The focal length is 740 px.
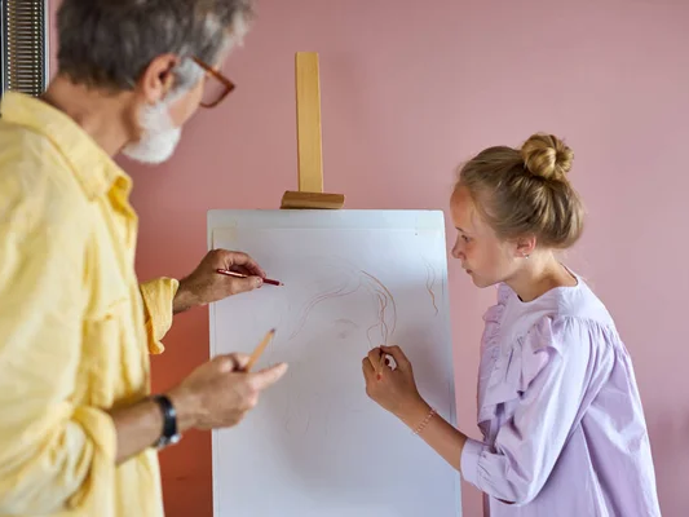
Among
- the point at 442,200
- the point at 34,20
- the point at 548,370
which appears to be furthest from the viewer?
the point at 442,200

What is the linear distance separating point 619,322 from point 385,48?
92 centimetres

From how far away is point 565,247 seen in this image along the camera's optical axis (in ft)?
4.58

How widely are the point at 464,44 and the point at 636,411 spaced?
0.97 m

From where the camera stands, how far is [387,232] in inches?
60.1

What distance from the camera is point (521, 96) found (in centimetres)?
188

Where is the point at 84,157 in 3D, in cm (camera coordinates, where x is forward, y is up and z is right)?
(85, 12, -30)

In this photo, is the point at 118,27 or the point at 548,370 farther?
the point at 548,370

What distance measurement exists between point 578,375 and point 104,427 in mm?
818

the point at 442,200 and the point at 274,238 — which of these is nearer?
the point at 274,238

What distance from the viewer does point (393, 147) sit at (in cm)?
181

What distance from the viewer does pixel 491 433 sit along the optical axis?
1383 mm

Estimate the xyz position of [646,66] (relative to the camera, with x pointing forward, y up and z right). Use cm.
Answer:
(194, 50, 79)

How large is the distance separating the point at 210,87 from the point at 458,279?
3.16 ft

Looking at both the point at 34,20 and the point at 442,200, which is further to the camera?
the point at 442,200

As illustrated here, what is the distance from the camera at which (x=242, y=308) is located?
143 cm

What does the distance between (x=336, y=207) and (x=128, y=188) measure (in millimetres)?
611

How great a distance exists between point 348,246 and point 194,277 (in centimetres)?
31

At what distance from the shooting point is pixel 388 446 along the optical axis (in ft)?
4.81

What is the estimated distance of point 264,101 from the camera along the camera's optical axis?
5.74ft

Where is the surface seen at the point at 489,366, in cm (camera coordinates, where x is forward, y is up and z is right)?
(148, -21, 29)

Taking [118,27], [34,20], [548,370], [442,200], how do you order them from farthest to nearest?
1. [442,200]
2. [34,20]
3. [548,370]
4. [118,27]

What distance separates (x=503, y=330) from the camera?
4.76 feet
